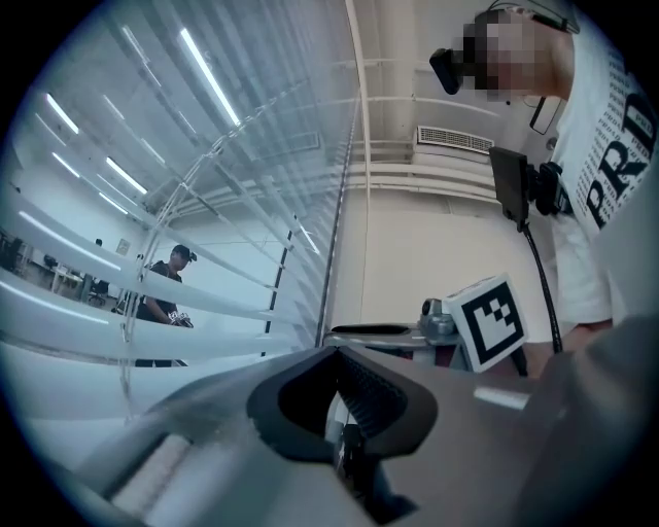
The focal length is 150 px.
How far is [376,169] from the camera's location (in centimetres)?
142.5

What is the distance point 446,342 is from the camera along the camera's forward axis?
97 mm

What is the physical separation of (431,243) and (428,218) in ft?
1.209

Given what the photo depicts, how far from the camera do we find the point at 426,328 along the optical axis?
12.9 cm

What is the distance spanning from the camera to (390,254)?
5.305 ft

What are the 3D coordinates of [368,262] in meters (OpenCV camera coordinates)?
(0.380, -0.011, 1.607)

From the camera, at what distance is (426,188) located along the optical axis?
1559mm

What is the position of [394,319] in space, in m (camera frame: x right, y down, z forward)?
(0.601, 0.532, 1.380)

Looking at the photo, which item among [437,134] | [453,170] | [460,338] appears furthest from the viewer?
[453,170]

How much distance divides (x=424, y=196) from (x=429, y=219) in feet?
1.433

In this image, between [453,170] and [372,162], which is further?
[372,162]

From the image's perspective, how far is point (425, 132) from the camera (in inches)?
44.15

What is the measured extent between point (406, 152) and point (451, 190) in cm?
72.2

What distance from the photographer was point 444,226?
5.536 ft

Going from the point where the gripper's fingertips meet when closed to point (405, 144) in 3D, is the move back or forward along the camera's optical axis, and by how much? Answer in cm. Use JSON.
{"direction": "forward", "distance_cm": 140.1}

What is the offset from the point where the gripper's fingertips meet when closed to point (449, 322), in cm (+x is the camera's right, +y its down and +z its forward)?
(9.3, -0.3, 0.0)

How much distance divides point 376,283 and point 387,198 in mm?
1195

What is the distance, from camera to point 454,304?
100 millimetres

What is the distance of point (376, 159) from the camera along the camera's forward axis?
1731 millimetres

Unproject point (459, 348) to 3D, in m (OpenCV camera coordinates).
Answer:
(0.097, 0.064, 0.090)

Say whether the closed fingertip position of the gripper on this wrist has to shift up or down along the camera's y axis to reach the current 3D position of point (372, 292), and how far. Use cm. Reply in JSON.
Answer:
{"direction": "down", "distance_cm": 23.1}

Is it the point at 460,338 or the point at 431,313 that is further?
the point at 431,313

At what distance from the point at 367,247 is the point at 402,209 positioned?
748 millimetres

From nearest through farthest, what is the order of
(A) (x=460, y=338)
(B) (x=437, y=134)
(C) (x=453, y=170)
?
(A) (x=460, y=338), (B) (x=437, y=134), (C) (x=453, y=170)

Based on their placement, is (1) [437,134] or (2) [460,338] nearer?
(2) [460,338]

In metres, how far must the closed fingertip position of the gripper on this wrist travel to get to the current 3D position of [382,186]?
1.866

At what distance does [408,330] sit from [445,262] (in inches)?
71.23
